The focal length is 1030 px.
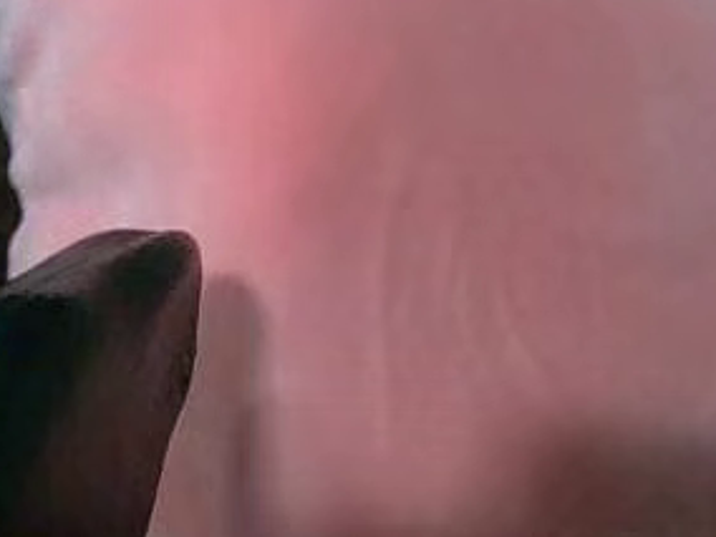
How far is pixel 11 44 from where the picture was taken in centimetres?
15.8

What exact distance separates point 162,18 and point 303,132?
0.026 metres

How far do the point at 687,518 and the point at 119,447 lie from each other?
7.3 cm

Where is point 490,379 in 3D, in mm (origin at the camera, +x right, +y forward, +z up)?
(17, 131, -14)

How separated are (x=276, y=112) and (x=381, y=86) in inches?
0.57

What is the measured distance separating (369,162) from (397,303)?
19 millimetres

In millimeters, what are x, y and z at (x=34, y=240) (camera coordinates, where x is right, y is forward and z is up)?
(-44, 146, 4)

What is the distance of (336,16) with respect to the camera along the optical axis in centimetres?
13.9

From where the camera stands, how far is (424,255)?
0.441 feet

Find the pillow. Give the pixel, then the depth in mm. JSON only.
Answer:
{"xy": [452, 218], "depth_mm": 137}

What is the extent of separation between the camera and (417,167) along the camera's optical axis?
0.138 meters

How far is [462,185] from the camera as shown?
13.9cm

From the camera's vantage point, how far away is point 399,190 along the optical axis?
13.7cm

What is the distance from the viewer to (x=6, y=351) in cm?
7.7

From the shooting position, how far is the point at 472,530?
127 mm
